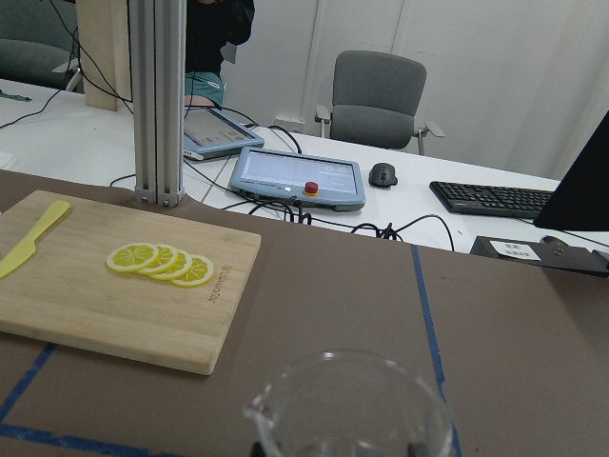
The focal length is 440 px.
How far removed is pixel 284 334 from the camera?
0.493m

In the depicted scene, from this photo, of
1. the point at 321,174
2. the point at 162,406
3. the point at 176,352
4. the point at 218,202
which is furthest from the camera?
the point at 321,174

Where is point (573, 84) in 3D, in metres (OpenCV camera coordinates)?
(1.306, -0.697, 2.140)

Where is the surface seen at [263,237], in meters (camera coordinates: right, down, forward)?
(-0.063, 0.016, 0.648)

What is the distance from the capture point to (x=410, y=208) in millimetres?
1035

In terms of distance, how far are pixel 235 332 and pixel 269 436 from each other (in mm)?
127

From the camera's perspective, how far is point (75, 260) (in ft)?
1.689

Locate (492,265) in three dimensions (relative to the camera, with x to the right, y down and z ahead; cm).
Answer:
(29.0, 5.9, 68.4)

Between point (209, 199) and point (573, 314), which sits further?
point (209, 199)

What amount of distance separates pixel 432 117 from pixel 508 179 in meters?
1.344

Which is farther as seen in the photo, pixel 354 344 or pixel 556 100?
pixel 556 100

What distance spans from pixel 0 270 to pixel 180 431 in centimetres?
27.6

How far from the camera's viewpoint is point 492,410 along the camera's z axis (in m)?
0.449

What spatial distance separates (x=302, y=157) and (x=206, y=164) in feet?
0.778

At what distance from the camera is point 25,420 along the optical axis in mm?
364

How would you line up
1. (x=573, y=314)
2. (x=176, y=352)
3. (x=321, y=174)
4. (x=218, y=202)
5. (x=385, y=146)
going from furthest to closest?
(x=385, y=146) → (x=321, y=174) → (x=218, y=202) → (x=573, y=314) → (x=176, y=352)

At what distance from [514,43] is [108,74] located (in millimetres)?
2043

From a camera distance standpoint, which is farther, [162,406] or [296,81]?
[296,81]

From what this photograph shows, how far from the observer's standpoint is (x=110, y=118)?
1.213 metres

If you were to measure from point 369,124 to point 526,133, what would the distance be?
1.061m

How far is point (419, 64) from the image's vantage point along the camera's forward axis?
2.068 meters

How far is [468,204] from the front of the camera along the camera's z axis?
3.472 feet

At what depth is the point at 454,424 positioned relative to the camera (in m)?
0.429
